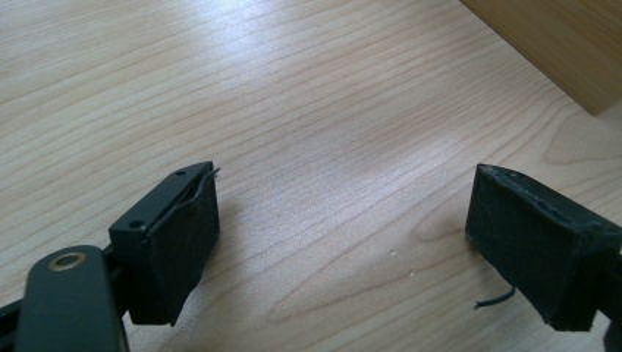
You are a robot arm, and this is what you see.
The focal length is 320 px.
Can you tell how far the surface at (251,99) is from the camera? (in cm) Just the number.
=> 12.5
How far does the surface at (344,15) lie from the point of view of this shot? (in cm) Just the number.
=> 14.7
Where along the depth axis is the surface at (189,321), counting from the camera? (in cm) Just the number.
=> 9.0
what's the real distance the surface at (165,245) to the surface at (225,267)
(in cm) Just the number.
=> 3.6
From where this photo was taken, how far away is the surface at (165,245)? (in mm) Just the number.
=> 64
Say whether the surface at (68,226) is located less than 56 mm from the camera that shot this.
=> no
